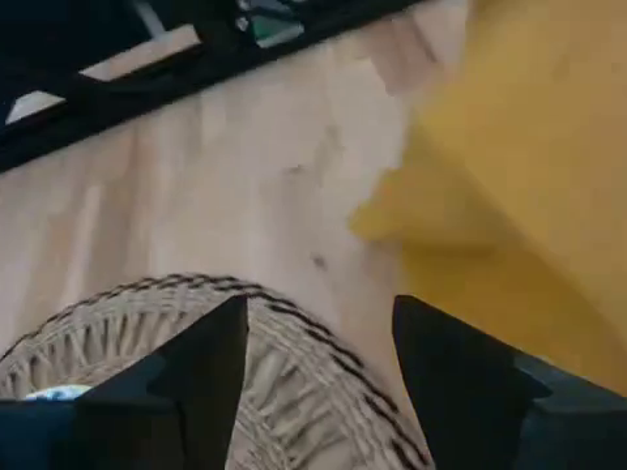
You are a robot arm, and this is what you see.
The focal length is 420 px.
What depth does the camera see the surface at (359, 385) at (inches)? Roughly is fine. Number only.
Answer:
9
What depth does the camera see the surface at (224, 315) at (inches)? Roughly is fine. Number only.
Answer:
4
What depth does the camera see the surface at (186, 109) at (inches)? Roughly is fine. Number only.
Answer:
18
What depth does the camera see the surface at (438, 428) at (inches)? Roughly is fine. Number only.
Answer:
3
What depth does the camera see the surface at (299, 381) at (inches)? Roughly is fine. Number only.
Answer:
9
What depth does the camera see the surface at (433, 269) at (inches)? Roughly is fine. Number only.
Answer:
10
